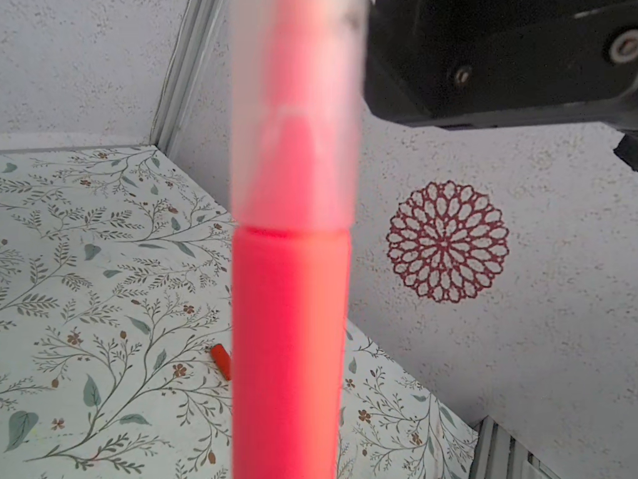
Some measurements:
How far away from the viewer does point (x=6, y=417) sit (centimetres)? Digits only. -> 30.3
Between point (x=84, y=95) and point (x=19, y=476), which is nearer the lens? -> point (x=19, y=476)
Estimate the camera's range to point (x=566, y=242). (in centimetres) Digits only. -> 57.2
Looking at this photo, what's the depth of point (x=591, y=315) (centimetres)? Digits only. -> 57.3
